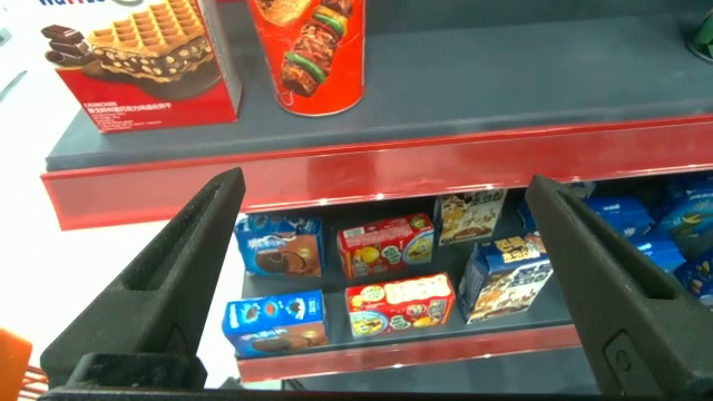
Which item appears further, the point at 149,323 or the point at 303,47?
the point at 303,47

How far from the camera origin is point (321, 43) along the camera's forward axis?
202 mm

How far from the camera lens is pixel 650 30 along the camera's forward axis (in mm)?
312

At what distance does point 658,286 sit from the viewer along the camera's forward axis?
0.079m

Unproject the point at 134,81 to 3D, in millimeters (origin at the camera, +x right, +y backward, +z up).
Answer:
(-126, -206, 71)

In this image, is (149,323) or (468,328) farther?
(468,328)

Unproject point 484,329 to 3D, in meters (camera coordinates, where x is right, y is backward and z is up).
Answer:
(0.183, -0.518, -0.177)

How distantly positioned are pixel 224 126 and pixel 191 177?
39 mm

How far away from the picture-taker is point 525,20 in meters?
0.334

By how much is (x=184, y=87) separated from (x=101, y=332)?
181 mm

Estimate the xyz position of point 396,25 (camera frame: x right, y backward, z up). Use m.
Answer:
(0.036, -0.323, 0.161)

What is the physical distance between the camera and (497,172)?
238 mm

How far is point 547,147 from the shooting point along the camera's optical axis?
23.3 centimetres

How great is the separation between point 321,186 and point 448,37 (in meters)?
0.182

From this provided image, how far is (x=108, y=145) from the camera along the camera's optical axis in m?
0.222

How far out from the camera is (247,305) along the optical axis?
459 mm

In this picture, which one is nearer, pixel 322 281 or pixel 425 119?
pixel 425 119

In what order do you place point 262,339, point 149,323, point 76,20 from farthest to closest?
point 262,339 > point 76,20 > point 149,323

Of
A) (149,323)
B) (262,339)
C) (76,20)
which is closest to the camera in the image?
(149,323)

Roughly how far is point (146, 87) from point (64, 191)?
0.265 feet

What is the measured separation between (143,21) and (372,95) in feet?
0.456

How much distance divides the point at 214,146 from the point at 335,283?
38.2 cm

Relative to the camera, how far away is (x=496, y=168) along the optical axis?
0.237m
